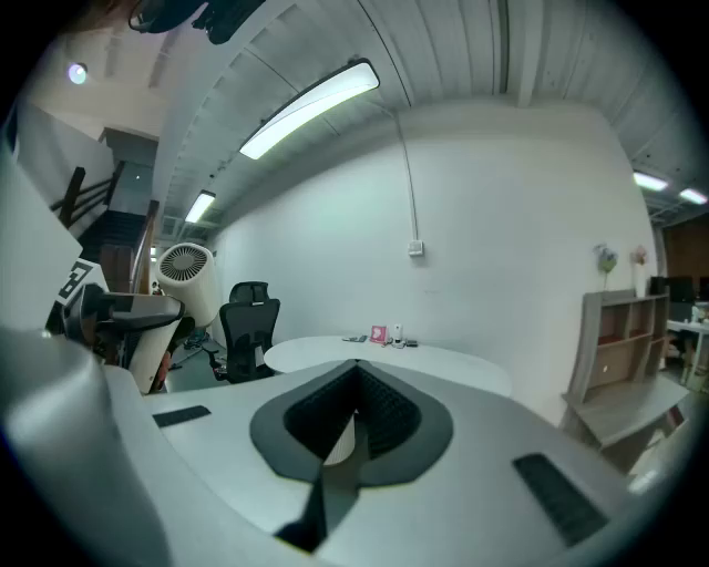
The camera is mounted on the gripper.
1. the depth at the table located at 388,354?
Depth: 32.2 inches.
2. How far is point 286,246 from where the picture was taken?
The camera is 63.3 inches from point 286,246.
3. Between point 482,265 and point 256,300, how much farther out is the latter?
My estimate is 16.7 inches.
